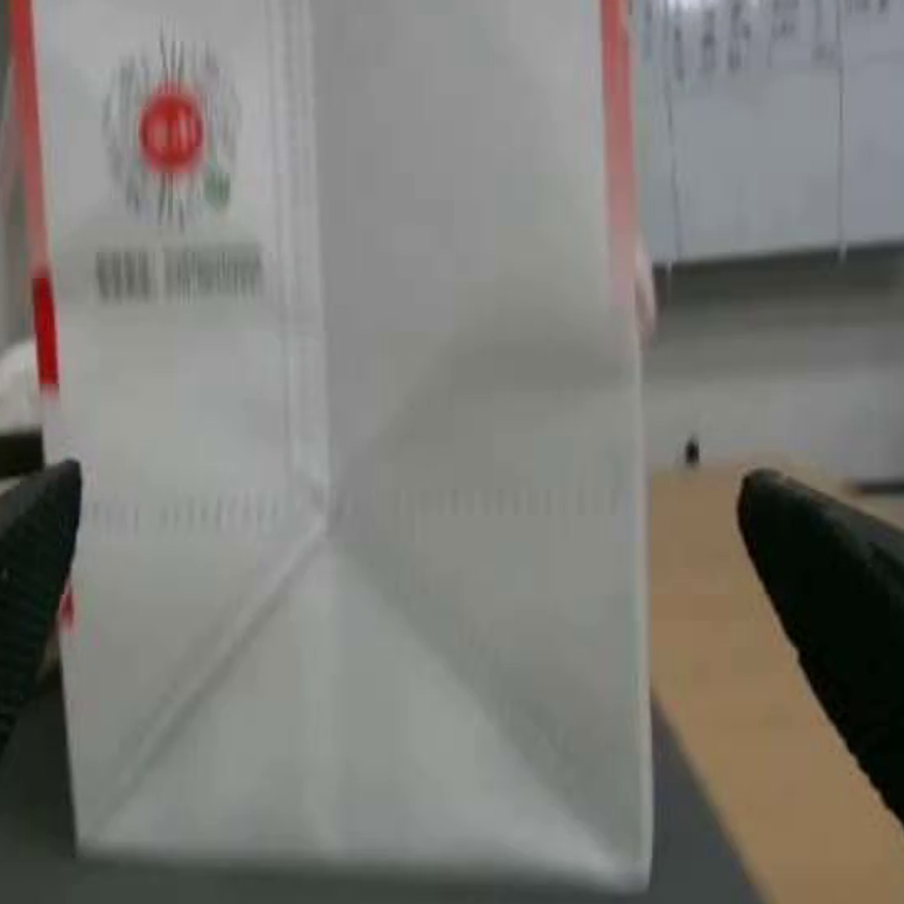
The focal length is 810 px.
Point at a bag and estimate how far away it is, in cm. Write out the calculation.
Position in the image: (353, 400)
Endpoints: (43, 387), (642, 359)
Size in pixels = sqrt((642 - 43)^2 + (387 - 359)^2) = 600 px
Real size: about 18.4 cm
Distance from the camera = focal length * real size / size in pixels = 810 * 18.4 / 600 = 24.8 cm
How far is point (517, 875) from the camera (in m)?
0.248
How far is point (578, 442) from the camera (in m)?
0.218
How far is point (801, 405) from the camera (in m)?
2.822
